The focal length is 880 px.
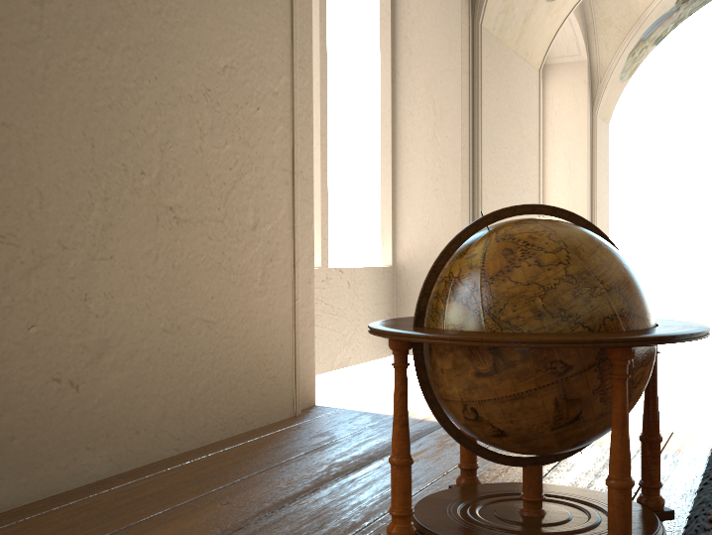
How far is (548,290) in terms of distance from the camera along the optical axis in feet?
9.82

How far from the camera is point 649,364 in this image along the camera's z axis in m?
3.15

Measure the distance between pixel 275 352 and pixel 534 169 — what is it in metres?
8.10

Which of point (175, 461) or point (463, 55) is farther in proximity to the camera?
point (463, 55)

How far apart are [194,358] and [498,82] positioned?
24.7 feet

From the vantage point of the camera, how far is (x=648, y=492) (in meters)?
3.57

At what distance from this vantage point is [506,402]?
3035 mm

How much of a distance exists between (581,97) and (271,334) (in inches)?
517

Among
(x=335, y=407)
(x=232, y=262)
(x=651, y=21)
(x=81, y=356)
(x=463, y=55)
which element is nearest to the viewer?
(x=81, y=356)

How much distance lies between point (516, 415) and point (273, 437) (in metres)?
3.31

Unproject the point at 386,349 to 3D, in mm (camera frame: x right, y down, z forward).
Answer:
(380, 1035, 11023)

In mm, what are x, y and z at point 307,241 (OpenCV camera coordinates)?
(-400, -213, 7310)

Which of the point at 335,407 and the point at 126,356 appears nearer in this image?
the point at 126,356

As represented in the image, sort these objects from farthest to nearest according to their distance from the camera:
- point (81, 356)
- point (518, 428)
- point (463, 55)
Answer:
point (463, 55)
point (81, 356)
point (518, 428)

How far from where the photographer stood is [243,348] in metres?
6.26

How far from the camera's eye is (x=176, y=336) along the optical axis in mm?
5562

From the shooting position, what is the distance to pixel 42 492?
4.54 meters

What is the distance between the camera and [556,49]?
1794cm

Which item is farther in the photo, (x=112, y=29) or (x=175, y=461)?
(x=175, y=461)

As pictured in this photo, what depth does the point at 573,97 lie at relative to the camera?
18.1 metres

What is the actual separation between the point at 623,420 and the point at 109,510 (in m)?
2.64

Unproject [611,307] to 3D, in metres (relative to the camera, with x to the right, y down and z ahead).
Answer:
(0.88, 0.14, 3.02)

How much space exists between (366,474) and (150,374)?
1451 mm
